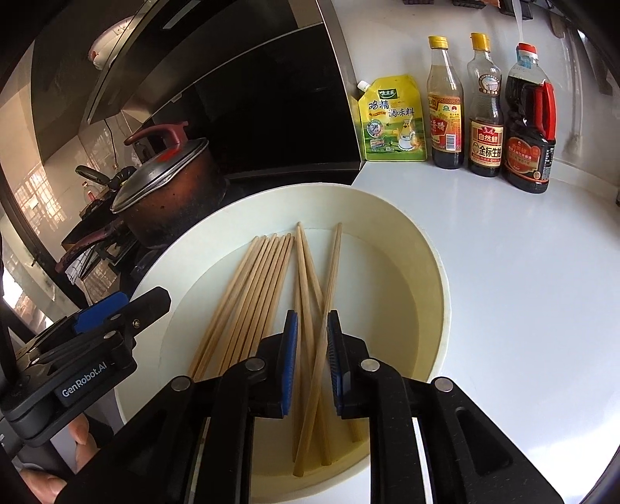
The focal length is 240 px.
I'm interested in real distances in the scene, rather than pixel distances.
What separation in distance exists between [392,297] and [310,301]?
72 mm

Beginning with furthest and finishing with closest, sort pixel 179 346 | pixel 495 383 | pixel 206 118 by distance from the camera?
1. pixel 206 118
2. pixel 179 346
3. pixel 495 383

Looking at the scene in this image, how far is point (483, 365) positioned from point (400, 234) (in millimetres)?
135

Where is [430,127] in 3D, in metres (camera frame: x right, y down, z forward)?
(0.225, -0.259, 0.355)

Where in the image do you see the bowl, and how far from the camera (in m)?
(438, 271), 0.130 m

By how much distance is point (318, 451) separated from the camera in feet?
0.408

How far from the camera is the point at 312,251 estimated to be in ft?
0.856

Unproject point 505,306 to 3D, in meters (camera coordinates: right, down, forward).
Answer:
(0.189, 0.040, 0.172)

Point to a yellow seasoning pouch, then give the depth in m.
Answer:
(391, 120), 0.377 m

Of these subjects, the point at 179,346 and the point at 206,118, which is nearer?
the point at 179,346

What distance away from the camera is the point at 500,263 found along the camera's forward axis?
20.5 cm

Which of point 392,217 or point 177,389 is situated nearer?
point 177,389

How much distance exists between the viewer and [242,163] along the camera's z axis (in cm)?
55.4

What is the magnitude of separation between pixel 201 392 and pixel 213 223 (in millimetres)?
240

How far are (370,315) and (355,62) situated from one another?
0.458m

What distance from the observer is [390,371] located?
0.073 m

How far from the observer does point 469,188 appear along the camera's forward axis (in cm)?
30.5

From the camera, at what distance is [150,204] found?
0.254m

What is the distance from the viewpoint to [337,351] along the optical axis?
8.7 cm
